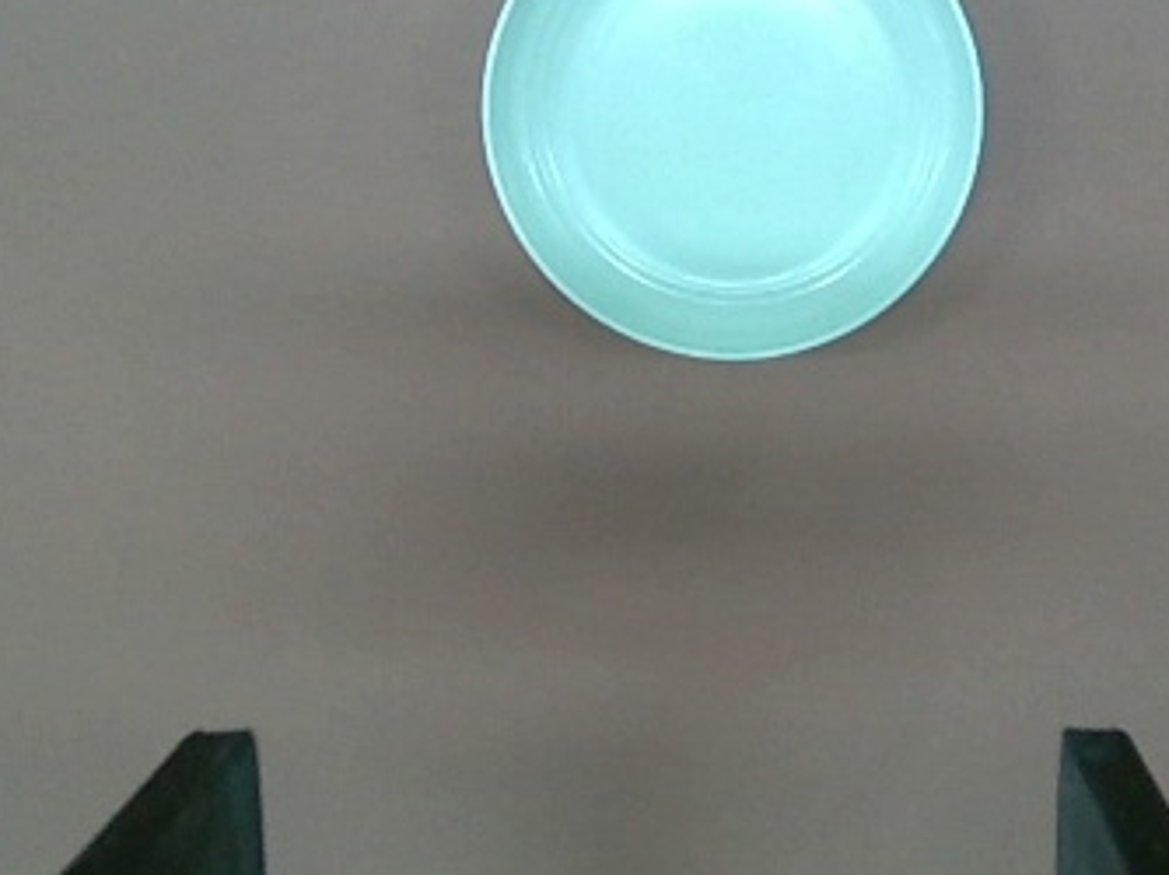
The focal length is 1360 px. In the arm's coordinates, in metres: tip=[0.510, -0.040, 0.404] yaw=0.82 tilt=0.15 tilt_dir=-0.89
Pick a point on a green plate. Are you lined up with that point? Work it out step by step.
Green plate: at (733, 61)
Where the gripper would land: (742, 170)
Error right in the picture ~ -0.003 m
Error up in the picture ~ 0.044 m
Picture right, in the arm's axes = (cos(yaw), sin(yaw)) = (cos(0.82), sin(0.82)) = (0.682, 0.731)
Picture up, in the arm's axes = (-sin(yaw), cos(yaw)) = (-0.731, 0.682)
Move = error right * picture right + error up * picture up = -0.003 * (0.682, 0.731) + 0.044 * (-0.731, 0.682) = (-0.034, 0.028) m
Target = tip + move = (0.510, -0.040) + (-0.034, 0.028) = (0.476, -0.012) m
Distance to move = sqrt((-0.034)**2 + 0.028**2) = 0.044 m
Lined up (within 0.02 m)? 0.044 >= 0.02, so no
